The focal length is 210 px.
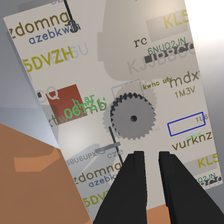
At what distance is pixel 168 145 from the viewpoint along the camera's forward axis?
19.8cm

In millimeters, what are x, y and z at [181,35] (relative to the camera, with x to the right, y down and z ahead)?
(58, -64, 176)

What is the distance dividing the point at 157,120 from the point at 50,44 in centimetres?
10.9

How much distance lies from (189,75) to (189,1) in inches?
2.89

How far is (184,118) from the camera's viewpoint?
0.192m

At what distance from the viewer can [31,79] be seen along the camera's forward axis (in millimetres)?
181

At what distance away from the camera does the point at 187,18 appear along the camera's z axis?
0.570ft

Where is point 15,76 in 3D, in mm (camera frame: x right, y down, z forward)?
(-89, -33, 210)

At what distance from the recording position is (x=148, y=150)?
0.198 metres

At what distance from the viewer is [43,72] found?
18.0cm

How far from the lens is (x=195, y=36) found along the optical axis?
0.206 metres

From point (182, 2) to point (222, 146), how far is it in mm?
158

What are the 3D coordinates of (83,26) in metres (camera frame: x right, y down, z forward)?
(-0.022, -0.067, 0.173)

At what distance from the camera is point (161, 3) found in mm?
171

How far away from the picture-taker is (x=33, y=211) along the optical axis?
0.243 meters
